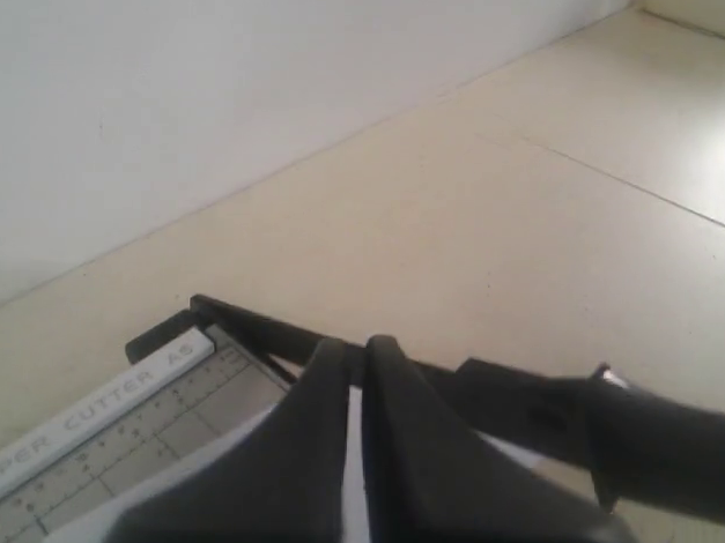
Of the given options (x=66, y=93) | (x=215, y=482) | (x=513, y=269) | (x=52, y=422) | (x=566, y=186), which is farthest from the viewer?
(x=566, y=186)

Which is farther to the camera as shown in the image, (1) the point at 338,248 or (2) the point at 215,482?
(1) the point at 338,248

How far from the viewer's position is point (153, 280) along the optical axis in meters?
0.426

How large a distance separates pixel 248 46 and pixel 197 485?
1.385ft

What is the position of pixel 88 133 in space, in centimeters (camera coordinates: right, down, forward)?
(-18.4, -9.3, 38.1)

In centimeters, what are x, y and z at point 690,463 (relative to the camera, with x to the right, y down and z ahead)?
(9.4, 5.5, 16.8)

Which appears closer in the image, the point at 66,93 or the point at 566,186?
the point at 66,93

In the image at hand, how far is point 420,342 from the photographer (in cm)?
38.8

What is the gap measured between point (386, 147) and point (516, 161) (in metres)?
0.129

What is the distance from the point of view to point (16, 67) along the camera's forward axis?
0.326 metres

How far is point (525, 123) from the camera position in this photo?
2.036 ft

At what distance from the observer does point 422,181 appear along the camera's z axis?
0.531m

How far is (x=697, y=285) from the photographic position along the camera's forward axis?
43.6 centimetres

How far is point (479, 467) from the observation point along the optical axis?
70mm

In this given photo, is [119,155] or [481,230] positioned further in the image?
[481,230]

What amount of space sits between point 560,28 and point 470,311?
554 mm

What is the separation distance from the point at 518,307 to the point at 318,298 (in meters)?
0.145

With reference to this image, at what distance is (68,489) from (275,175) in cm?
32.5

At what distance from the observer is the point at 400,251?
458 millimetres

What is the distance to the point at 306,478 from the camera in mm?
65

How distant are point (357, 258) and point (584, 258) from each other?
0.181 m

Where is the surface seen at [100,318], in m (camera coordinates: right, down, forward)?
(-0.181, 0.032, 0.396)

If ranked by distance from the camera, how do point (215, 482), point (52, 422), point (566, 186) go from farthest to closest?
point (566, 186) > point (52, 422) > point (215, 482)
